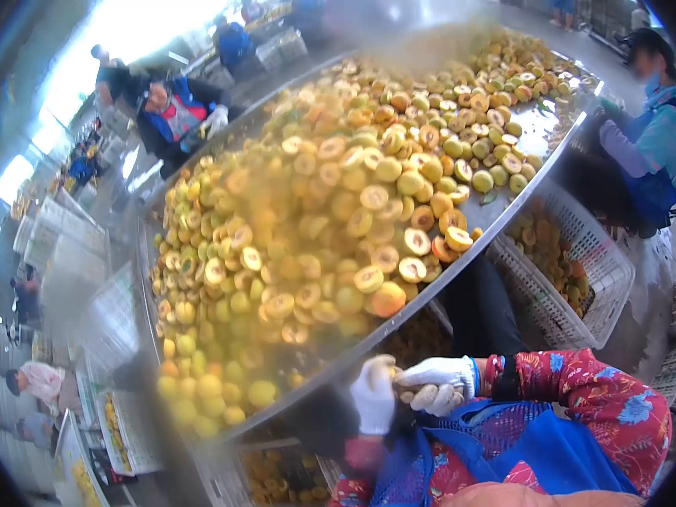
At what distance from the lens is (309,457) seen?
0.76 m

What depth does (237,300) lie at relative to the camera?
601 mm

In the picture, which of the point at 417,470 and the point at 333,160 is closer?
the point at 417,470

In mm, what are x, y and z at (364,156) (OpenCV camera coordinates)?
(62, -227, 573)

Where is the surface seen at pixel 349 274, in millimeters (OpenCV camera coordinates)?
(24, 45, 555)

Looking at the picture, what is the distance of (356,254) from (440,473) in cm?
49.1

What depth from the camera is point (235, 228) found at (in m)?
0.67

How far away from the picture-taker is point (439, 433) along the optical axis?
0.888 ft

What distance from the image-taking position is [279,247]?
2.032 ft

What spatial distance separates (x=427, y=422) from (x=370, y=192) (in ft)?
1.53

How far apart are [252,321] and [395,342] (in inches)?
14.74

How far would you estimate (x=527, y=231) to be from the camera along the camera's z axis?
753mm

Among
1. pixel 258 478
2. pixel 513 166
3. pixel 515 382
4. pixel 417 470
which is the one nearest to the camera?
pixel 417 470

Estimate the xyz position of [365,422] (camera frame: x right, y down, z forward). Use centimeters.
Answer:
(4.5, 27.7, 35.9)

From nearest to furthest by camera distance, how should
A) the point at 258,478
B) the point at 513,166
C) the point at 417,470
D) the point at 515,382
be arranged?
the point at 417,470
the point at 515,382
the point at 513,166
the point at 258,478

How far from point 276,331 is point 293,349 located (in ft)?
0.18

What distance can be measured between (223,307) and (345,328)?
1.090 ft

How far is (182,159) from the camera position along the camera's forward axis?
42.41 inches

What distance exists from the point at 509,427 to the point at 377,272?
37.4 cm

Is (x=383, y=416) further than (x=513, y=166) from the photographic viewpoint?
No

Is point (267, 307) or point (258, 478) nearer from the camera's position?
point (267, 307)

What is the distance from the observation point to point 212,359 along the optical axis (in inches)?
23.70

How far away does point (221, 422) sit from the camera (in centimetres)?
48.4
